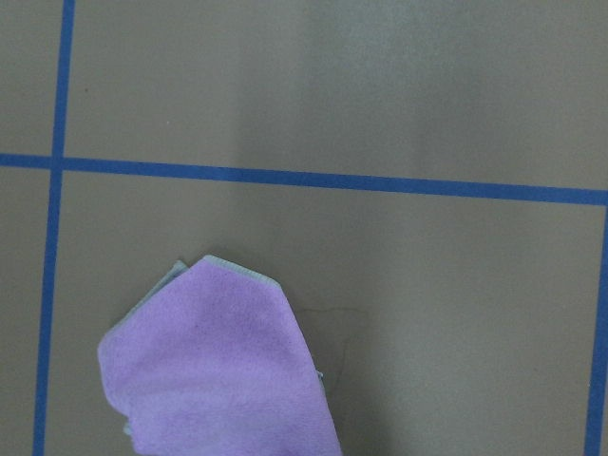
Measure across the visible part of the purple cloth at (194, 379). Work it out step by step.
Physical span ≈ 12.6 cm
Edges: (112, 405), (305, 345)
Span in pixels = √((305 - 112)² + (405 - 345)²) = 202 px
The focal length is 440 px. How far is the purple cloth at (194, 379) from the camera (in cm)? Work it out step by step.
Depth = focal length · physical span / span in pixels = 440 · 12.6 / 202 = 27.4 cm
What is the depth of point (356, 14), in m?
0.313
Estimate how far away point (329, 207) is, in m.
0.315
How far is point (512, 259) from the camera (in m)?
0.298
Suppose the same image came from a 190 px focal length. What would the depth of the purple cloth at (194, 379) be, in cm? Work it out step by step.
Depth = focal length · physical span / span in pixels = 190 · 12.6 / 202 = 11.9 cm
